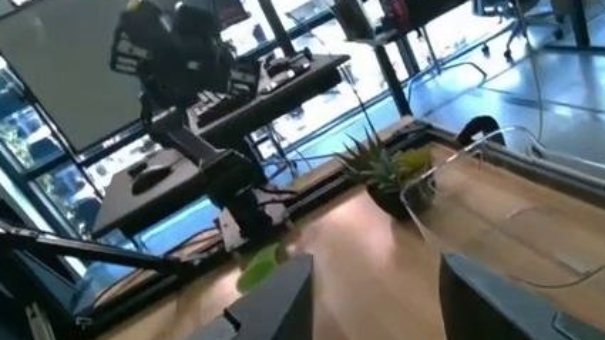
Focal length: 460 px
> Checking: how far is pixel (160, 335) from my camera right now?
Roughly 0.71 m
> I need to know if pixel (200, 16) is closer than 0.3 m to the camera. (Y/N)
N
> Does pixel (590, 77) fall at a range of less than 2 m from the camera? (Y/N)
N
> Pixel (73, 40) and pixel (504, 40): which of them is farther from the lens?
Pixel (504, 40)
> Please report the distance between the lens and pixel (50, 110).
Roughly 3.04 m
> How far from the camera would you say pixel (464, 20) is?
Roughly 3.54 m
> How far apart are pixel (504, 40) and pixel (590, 77) in real space, point to point?
Roughly 0.97 m
> From pixel (200, 16), how far is pixel (73, 40)?
Roughly 2.69 m
